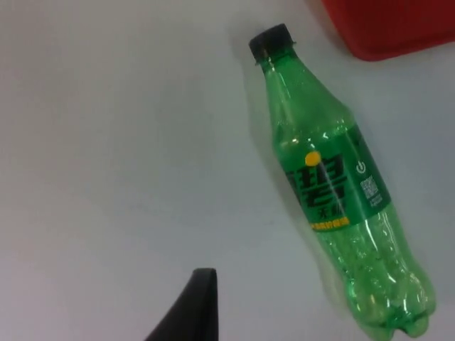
* **physical length of the black cap (m):** 0.029
* **the red tray camera depth (m):** 0.354
* **distance from camera to the bottle (m):** 0.303
